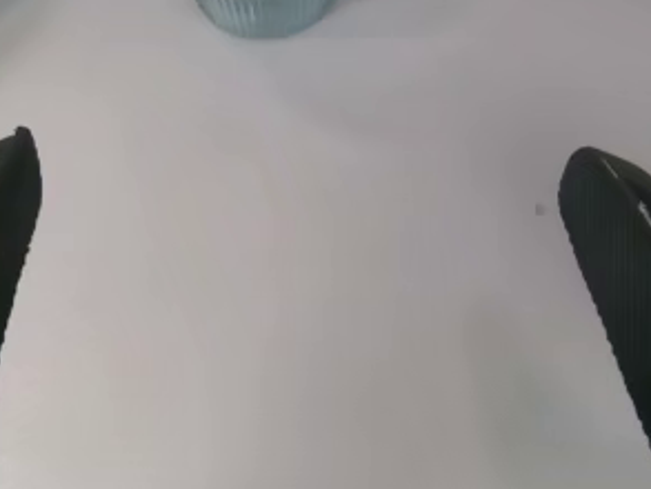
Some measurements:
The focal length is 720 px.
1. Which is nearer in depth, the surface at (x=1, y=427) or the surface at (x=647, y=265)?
The surface at (x=647, y=265).
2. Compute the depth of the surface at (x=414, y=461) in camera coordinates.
Approximately 296 mm.
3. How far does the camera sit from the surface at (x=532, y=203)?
Approximately 318 mm.
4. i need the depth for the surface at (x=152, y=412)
Approximately 297 mm.
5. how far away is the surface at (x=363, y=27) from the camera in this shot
Approximately 333 mm.
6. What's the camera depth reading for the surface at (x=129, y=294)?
Approximately 306 mm.
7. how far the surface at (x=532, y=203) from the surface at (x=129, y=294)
Approximately 176 mm.
